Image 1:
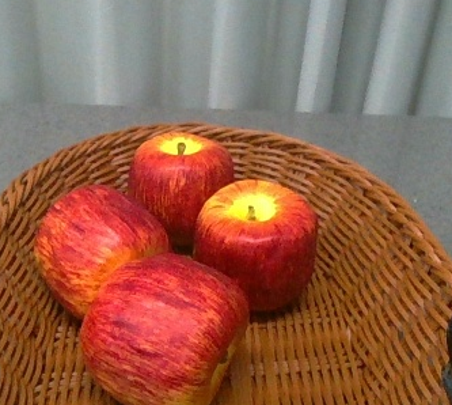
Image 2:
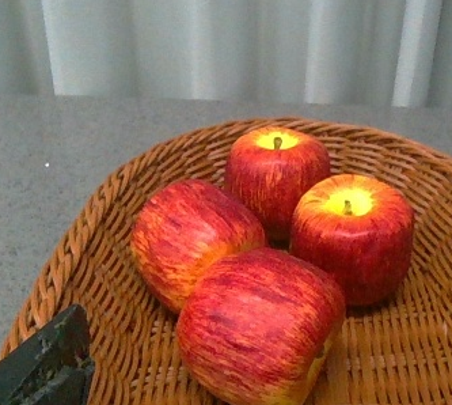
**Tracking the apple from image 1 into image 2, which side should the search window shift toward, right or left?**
Right.

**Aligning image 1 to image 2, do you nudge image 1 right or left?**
Right.

